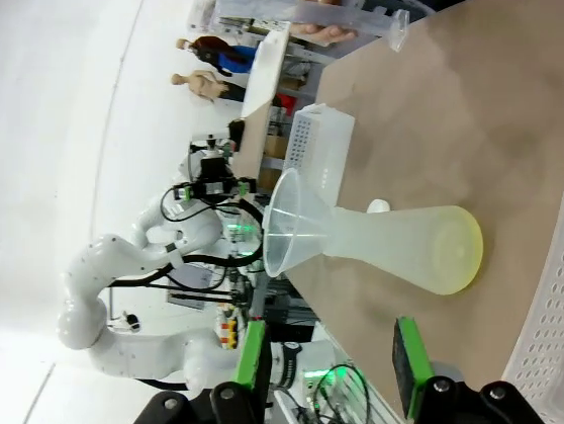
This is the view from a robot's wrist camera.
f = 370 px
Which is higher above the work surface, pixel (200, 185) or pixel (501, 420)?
It's pixel (200, 185).

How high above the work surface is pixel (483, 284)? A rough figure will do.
It's 0 cm up.

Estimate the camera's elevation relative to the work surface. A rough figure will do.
The camera is at 31 cm.

